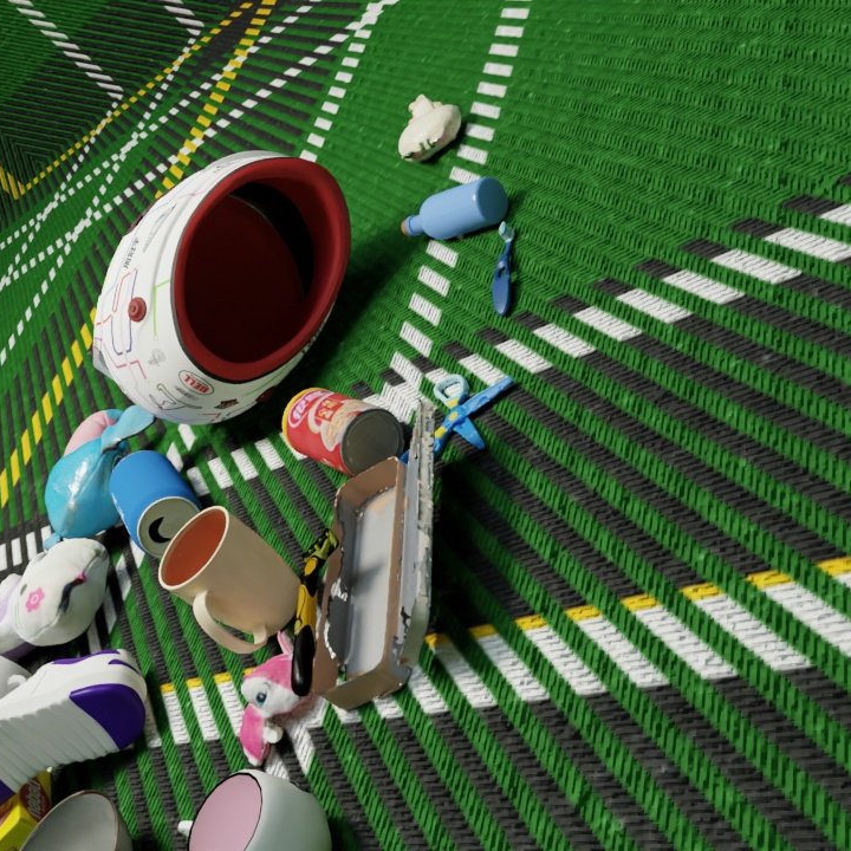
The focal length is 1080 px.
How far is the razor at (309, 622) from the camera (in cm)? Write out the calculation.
Opposite edges: (326, 529), (298, 694)
Physical size parallel to the image plane ≈ 13.0 cm
Apparent size = √((326 − 298)² + (694 − 529)²) = 167 px
Distance from the camera = focal length × physical size / apparent size = 1080 × 13.0 / 167 = 84.1 cm
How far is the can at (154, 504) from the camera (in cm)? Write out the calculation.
Opposite edges: (118, 462), (176, 533)
Physical size parallel to the image plane ≈ 9.9 cm
Apparent size = √((176 − 118)² + (533 − 462)²) = 92 px
Distance from the camera = focal length × physical size / apparent size = 1080 × 9.9 / 92 = 116.2 cm
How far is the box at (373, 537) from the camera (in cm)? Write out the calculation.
Opposite edges: (418, 405), (385, 696)
Physical size parallel to the image plane ≈ 22.5 cm
Apparent size = √((418 − 385)² + (696 − 405)²) = 293 px
Distance from the camera = focal length × physical size / apparent size = 1080 × 22.5 / 293 = 82.9 cm
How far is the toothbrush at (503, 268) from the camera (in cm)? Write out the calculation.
Opposite edges: (505, 221), (500, 315)
Physical size parallel to the image plane ≈ 8.8 cm
Apparent size = √((505 − 500)² + (315 − 221)²) = 94 px
Distance from the camera = focal length × physical size / apparent size = 1080 × 8.8 / 94 = 101.1 cm
